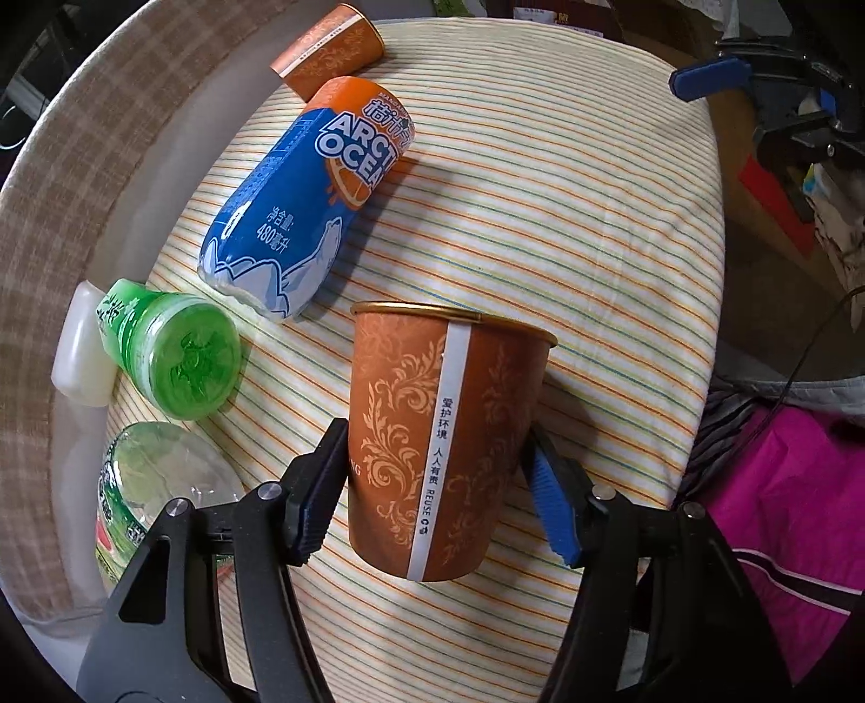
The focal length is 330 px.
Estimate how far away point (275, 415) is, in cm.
15.7
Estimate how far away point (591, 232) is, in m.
0.148
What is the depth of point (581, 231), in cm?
14.9
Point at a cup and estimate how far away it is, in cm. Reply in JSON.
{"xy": [441, 441], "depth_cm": 8.1}
